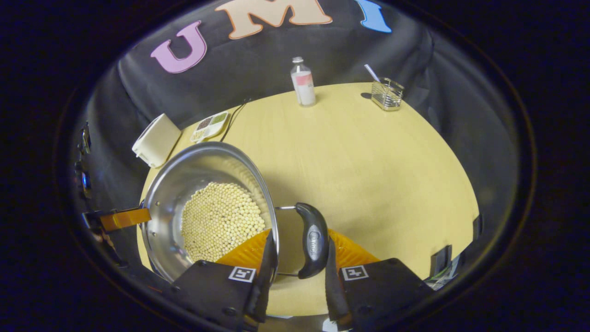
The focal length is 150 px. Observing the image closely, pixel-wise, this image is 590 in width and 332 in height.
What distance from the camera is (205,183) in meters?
0.24

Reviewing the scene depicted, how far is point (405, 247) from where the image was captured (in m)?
0.17

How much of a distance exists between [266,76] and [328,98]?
0.27 m

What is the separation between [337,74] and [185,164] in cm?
65.0

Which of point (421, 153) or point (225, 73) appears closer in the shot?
point (421, 153)

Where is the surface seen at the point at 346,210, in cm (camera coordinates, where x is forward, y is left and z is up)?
(24.6, -9.2, -8.1)

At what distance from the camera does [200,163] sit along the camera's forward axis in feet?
0.66

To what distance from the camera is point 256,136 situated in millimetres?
414

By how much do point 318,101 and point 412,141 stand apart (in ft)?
1.12

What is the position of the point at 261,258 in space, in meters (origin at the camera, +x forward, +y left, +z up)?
(0.086, 0.024, -0.071)

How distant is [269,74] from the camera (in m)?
0.47

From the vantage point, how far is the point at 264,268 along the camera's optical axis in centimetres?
7.3

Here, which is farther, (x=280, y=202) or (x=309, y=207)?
(x=280, y=202)

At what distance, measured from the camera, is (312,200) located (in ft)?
0.89

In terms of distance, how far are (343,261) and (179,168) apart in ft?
0.88

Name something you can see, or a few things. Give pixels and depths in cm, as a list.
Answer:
- pot [193,175]: 21.8 cm

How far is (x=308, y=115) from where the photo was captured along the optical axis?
425 mm
